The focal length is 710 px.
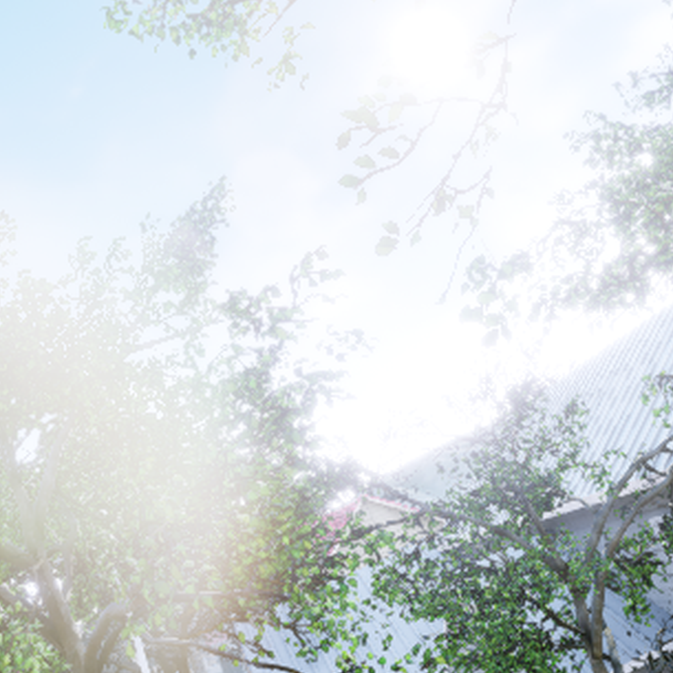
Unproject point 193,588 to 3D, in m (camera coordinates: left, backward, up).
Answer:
(1.17, -5.64, -1.87)

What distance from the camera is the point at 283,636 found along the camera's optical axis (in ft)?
82.4

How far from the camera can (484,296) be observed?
16.5 feet

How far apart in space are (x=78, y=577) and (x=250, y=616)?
22.9 feet

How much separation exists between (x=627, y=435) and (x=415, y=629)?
11.1 metres

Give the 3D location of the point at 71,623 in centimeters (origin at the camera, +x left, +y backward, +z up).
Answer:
(485, -1284, -500)

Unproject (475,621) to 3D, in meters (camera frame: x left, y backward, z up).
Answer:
(-1.73, -10.81, -3.76)

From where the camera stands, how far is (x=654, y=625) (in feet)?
55.8

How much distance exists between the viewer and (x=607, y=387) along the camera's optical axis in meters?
20.9

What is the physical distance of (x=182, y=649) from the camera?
2751 centimetres

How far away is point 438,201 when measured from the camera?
480cm

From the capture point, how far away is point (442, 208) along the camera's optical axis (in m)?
4.83

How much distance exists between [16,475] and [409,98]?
1110cm

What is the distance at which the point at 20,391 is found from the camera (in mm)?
10428

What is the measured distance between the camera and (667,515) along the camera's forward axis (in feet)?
52.3
